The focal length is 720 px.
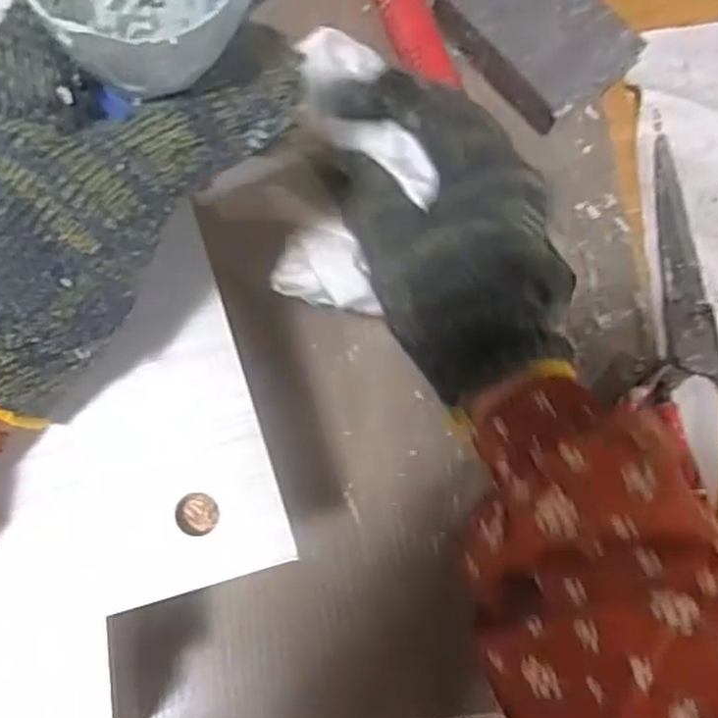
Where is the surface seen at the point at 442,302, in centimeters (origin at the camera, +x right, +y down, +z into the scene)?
(2.9, -2.0, 28.4)

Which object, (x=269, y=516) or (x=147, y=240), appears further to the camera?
(x=269, y=516)

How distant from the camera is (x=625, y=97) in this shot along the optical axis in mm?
456

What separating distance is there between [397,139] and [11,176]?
178mm

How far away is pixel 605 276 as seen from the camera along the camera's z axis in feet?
1.385

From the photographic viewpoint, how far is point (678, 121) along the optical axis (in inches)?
17.72

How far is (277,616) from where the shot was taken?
0.338 metres

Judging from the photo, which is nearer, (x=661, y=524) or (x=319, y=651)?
(x=661, y=524)

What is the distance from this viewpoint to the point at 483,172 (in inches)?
11.38

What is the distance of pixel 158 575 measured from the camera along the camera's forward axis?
22.5 cm

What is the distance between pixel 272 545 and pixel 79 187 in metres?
0.126

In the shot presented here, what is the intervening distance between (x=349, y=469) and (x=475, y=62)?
0.796 ft

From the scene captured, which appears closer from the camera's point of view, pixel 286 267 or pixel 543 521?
pixel 543 521

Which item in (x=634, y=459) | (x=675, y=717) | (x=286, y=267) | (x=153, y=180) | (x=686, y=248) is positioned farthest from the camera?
(x=686, y=248)

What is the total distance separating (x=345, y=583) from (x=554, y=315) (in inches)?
7.24

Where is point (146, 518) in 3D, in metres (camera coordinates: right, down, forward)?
(-0.072, 0.054, 0.227)

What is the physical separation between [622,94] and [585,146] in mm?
43

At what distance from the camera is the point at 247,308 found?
380mm

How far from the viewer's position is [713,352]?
1.335 feet

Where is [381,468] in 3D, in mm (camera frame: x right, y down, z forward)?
(9, 58, 368)

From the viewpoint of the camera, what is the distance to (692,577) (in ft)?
0.805

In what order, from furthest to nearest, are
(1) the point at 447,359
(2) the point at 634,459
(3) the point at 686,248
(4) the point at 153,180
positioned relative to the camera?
(3) the point at 686,248
(1) the point at 447,359
(2) the point at 634,459
(4) the point at 153,180

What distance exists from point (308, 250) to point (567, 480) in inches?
5.58
